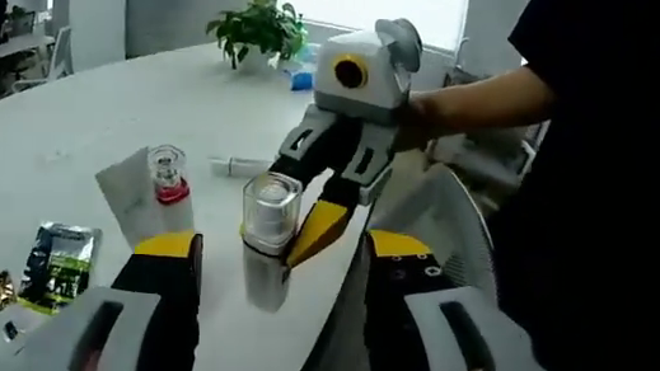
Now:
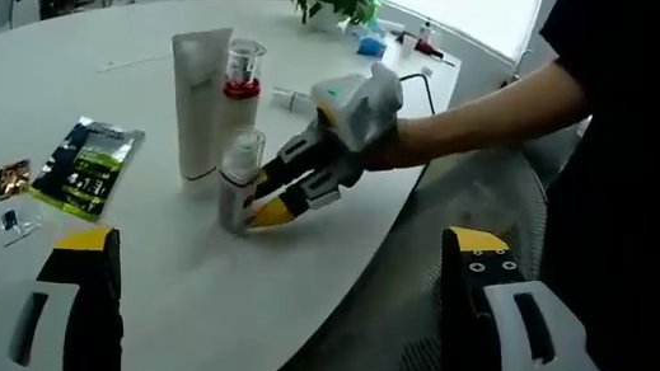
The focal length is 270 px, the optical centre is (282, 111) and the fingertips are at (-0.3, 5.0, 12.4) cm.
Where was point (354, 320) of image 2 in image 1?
[325, 365]
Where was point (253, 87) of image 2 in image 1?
[182, 188]
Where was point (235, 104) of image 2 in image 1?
[170, 209]
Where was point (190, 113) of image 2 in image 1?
[129, 229]
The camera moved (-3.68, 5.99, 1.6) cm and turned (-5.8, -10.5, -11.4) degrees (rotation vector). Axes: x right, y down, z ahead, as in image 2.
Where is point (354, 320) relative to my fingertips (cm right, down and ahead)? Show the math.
Same point in image 1: (325, 365)
Lens distortion: too large to triangulate
Depth by eye ≈ 19.6 cm
Right of the camera ≈ 7.0 cm
Down from the camera ≈ 20.3 cm
Offset = (right, down, depth) − fingertips = (7.0, 20.3, 19.6) − (-0.3, 5.0, 12.4) = (7.3, 15.3, 7.2) cm
Between the fingers? no
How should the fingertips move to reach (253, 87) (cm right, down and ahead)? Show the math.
Same point in image 1: (182, 188)
Lens distortion: too large to triangulate
Depth by eye ≈ 26.8 cm
Right of the camera = (x − centre x) × depth / focal length = (253 − 282) × 26.8 / 270 = -2.9 cm
Down from the camera = (y − centre y) × depth / focal length = (87 − 111) × 26.8 / 270 = -2.4 cm
Offset = (right, down, depth) − fingertips = (-2.9, -2.4, 26.8) − (-0.3, 5.0, 12.4) = (-2.6, -7.4, 14.4) cm
Between the fingers? no
